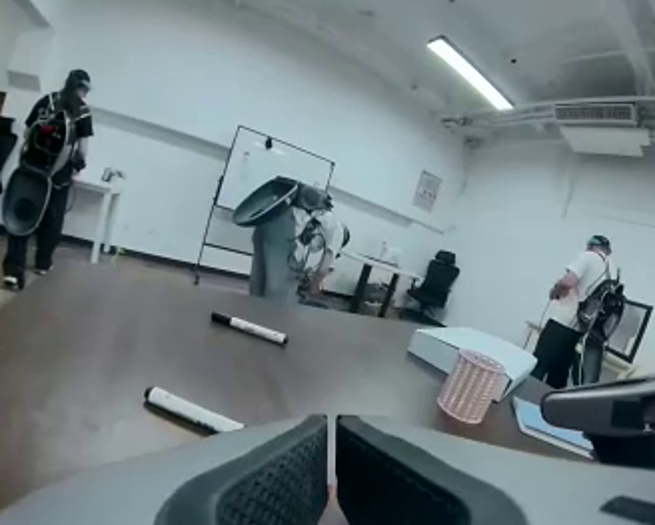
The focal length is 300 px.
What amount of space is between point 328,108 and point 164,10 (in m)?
2.158

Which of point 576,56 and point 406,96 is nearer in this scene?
point 576,56

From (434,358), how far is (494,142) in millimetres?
4833

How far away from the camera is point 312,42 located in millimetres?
3179

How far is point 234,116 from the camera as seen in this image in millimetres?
3044

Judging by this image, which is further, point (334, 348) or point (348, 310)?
point (348, 310)

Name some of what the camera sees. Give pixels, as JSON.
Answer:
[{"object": "pink mesh pen holder", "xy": [472, 388]}]

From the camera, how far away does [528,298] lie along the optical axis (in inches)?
130.94

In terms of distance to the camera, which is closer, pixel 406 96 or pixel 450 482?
pixel 450 482

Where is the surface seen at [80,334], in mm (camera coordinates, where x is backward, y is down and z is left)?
(-321, 92, 319)

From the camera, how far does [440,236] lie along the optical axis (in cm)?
472.3

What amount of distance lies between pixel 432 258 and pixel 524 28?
11.116 ft

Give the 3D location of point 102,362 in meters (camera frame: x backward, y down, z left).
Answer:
(-0.292, 0.115, 0.261)

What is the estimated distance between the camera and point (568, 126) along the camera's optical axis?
2.621 meters

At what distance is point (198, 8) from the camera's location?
2.556 m

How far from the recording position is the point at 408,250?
449.1cm

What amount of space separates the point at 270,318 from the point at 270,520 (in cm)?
57.0

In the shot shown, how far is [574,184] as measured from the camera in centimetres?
308.1
